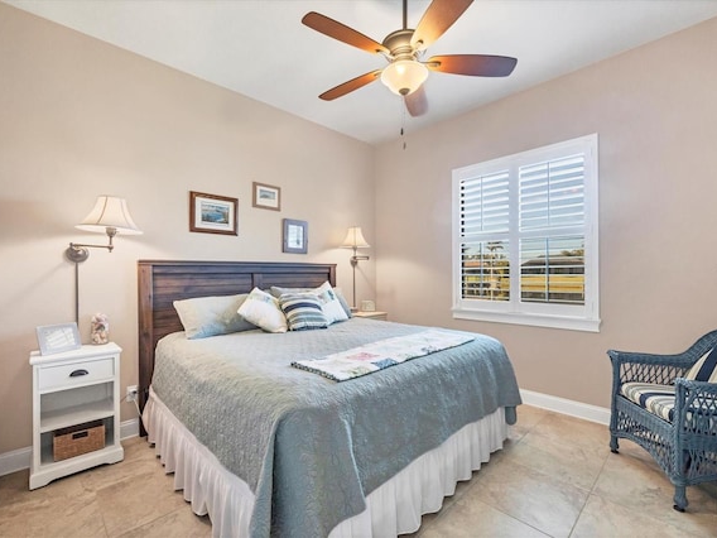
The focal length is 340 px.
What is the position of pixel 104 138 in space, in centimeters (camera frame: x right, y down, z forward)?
(-183, -94, 245)

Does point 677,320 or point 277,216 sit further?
point 277,216

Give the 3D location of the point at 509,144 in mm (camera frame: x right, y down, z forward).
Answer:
(1425, -1176, 3234)

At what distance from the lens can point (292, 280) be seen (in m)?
3.54

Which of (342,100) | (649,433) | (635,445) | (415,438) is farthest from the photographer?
(342,100)

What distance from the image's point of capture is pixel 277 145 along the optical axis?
3469 mm

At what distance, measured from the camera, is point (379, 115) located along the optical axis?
11.9 feet

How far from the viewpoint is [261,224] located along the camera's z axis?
3357 millimetres

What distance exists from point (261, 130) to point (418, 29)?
2.08 m

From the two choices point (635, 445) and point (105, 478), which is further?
point (635, 445)

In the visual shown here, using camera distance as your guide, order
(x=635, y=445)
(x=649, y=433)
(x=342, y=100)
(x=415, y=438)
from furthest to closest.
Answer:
(x=342, y=100), (x=635, y=445), (x=649, y=433), (x=415, y=438)

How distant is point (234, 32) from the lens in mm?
2365

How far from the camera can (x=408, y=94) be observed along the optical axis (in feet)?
6.54

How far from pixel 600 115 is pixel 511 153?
2.30ft

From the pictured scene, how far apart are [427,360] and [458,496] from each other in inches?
30.0

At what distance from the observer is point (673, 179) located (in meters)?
2.41

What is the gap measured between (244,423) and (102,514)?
43.1 inches

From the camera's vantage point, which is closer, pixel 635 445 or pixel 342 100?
pixel 635 445

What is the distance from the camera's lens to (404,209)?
4.17 m

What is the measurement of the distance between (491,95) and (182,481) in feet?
12.5

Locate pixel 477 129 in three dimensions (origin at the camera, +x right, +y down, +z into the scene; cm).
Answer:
(121, -141, 346)

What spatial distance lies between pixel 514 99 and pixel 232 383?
3.35 meters

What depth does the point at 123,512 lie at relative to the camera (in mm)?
1729
